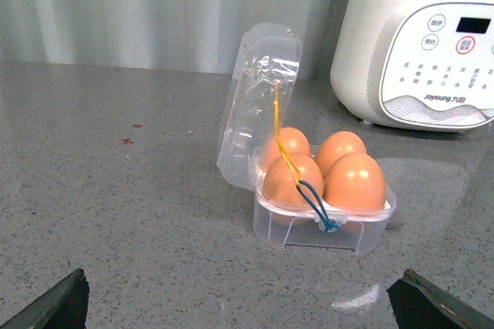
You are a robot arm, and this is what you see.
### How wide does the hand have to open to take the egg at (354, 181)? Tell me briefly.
Approximately 4.0 cm.

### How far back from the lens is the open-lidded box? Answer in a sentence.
I'd estimate 23.8 cm.

